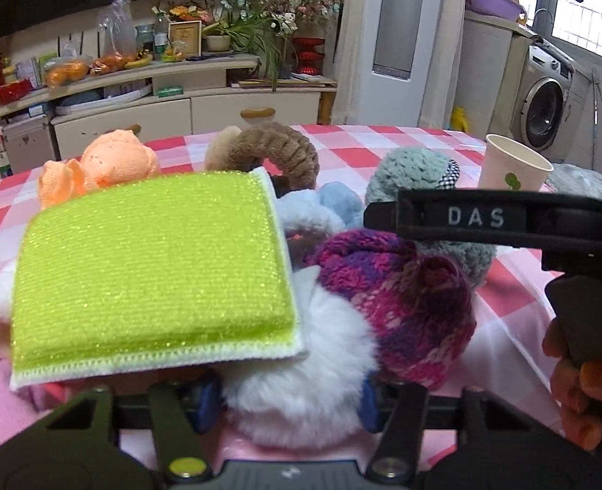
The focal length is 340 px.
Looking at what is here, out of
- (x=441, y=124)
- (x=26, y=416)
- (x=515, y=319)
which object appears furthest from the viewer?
(x=441, y=124)

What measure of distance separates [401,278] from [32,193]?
370 millimetres

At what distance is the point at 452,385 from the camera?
15.9cm

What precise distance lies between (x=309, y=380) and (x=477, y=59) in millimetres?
2013

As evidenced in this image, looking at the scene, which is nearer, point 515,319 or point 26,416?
point 26,416

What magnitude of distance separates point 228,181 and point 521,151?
0.977 ft

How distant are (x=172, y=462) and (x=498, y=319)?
0.216 metres

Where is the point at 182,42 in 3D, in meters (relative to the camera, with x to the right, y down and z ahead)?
(-0.443, -0.794, 1.106)

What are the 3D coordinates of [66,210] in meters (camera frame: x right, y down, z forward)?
(-0.102, -0.018, 0.126)

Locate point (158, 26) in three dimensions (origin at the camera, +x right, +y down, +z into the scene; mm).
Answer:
(-562, -909, 1110)

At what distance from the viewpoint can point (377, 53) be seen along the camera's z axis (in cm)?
124.0

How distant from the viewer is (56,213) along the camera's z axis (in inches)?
4.91

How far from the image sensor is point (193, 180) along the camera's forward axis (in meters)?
0.138

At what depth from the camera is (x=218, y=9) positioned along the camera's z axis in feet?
3.944

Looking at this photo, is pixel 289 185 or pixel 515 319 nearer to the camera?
pixel 515 319

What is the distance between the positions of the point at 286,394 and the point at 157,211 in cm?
8.4

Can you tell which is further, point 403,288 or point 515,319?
point 515,319

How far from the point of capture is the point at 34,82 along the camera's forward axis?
925mm

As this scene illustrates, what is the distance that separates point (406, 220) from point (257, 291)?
57mm

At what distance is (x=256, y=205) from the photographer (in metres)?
0.137

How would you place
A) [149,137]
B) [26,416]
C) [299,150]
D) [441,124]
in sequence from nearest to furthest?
[26,416] < [299,150] < [149,137] < [441,124]

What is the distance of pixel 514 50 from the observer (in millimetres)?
1313

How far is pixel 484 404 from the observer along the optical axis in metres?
0.079
